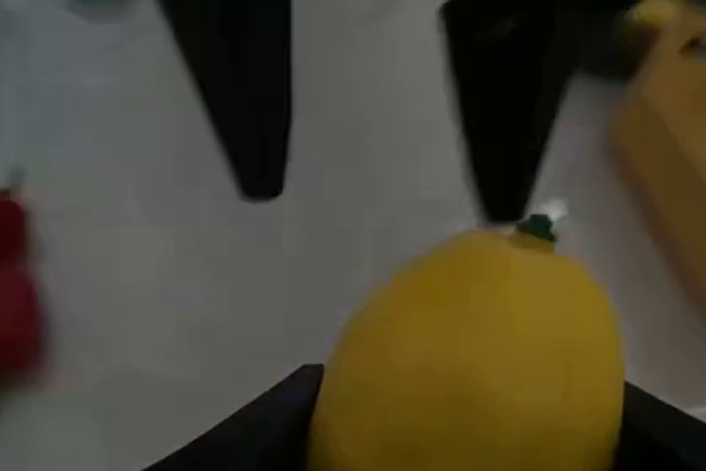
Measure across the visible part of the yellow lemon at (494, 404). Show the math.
True span: about 4.5 cm
Endpoints: (317, 404), (621, 404)
Span in the image = 621 - 317 = 304 px
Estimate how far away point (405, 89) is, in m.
0.331
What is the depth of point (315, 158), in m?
0.279
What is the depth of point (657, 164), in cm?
32.5
